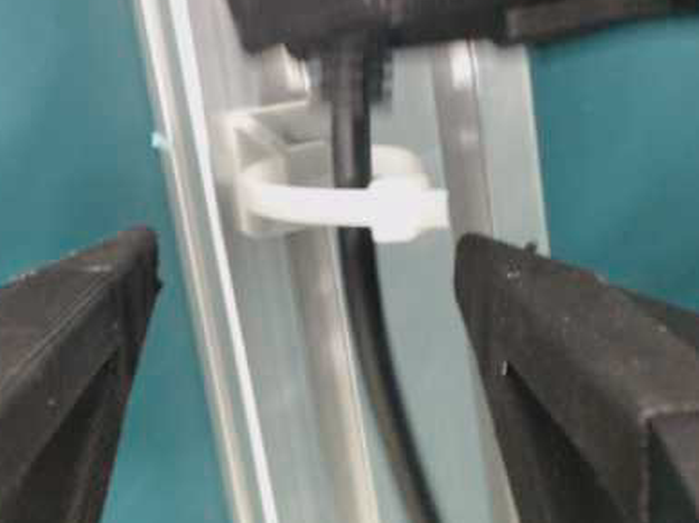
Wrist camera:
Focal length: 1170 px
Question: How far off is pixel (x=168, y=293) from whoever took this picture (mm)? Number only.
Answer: 214

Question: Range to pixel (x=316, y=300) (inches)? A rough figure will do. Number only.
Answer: 8

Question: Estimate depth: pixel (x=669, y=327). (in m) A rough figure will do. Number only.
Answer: 0.11

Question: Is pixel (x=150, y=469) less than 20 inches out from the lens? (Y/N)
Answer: Y

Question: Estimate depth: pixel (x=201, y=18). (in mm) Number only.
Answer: 179

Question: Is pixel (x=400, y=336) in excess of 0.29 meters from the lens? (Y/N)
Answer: N

